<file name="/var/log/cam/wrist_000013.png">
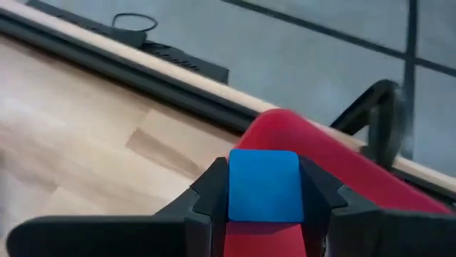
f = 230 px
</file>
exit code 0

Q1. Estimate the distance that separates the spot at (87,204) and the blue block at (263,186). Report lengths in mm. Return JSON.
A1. {"answer_mm": 148}

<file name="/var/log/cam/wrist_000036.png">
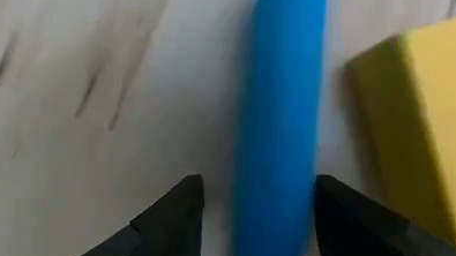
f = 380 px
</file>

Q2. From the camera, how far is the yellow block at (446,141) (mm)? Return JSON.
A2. {"answer_mm": 85}

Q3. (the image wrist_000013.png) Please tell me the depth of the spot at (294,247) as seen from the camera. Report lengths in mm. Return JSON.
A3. {"answer_mm": 151}

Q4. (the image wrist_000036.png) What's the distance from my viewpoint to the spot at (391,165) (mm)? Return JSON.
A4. {"answer_mm": 105}

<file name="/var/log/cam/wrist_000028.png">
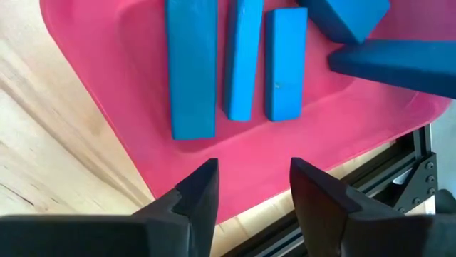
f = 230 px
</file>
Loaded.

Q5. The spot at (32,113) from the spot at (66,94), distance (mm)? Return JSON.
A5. {"answer_mm": 23}

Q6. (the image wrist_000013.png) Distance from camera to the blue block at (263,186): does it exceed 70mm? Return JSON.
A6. {"answer": true}

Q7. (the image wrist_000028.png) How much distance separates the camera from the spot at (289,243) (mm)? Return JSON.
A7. {"answer_mm": 229}

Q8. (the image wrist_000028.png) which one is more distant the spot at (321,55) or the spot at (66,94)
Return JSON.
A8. {"answer": "spot at (321,55)"}

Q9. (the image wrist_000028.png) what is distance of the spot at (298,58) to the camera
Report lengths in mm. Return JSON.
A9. {"answer_mm": 151}

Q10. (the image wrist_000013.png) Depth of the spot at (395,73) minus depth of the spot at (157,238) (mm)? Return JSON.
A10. {"answer_mm": 1432}

